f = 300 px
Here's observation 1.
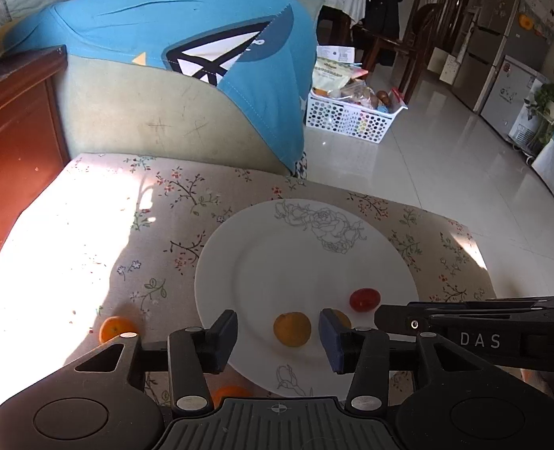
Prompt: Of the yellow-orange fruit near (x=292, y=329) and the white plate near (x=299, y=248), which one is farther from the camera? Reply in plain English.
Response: Looking at the white plate near (x=299, y=248) and the yellow-orange fruit near (x=292, y=329), the one further back is the white plate.

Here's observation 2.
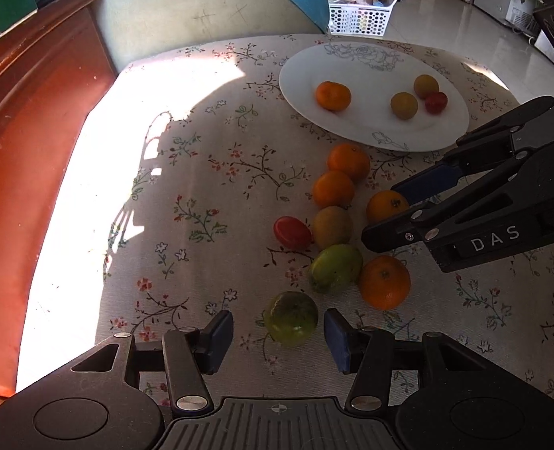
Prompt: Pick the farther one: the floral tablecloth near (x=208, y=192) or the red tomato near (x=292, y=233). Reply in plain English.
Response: Between the red tomato near (x=292, y=233) and the floral tablecloth near (x=208, y=192), the one that lies farther from the camera is the floral tablecloth.

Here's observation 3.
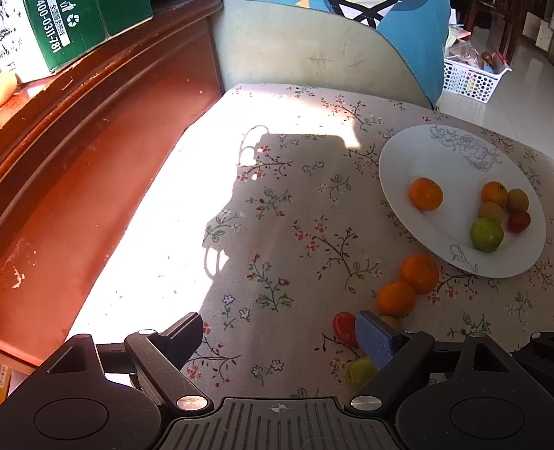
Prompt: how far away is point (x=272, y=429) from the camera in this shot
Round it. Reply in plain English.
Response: Point (x=272, y=429) lies at roughly 5 centimetres from the camera.

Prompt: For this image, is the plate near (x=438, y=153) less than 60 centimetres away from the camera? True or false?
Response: true

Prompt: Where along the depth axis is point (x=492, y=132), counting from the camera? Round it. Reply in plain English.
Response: From where the picture was taken, point (x=492, y=132) is about 33 centimetres away.

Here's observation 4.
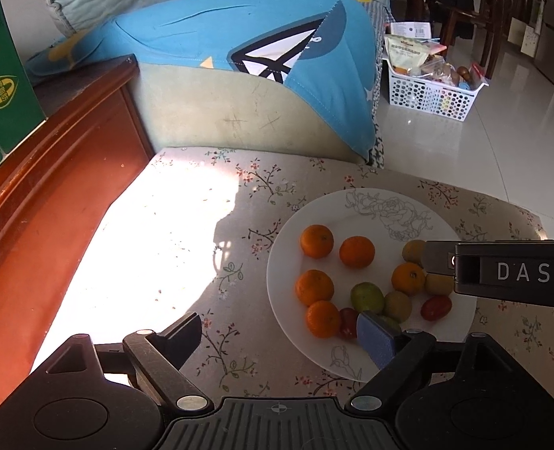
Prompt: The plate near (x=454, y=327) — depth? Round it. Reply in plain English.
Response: The plate near (x=454, y=327) appears at a camera distance of 22 centimetres.

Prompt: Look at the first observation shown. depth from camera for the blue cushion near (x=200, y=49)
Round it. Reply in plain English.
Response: Relative to the camera, the blue cushion near (x=200, y=49) sits at a depth of 26 centimetres.

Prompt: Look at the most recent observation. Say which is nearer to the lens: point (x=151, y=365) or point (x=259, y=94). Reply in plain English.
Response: Point (x=151, y=365) and point (x=259, y=94) differ in depth, and the closer of them is point (x=151, y=365).

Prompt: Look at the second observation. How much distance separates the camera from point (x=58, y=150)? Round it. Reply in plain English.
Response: Point (x=58, y=150) is at a depth of 25 centimetres.

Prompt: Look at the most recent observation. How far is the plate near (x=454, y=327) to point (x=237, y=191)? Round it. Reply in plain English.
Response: The plate near (x=454, y=327) and point (x=237, y=191) are 28 centimetres apart.

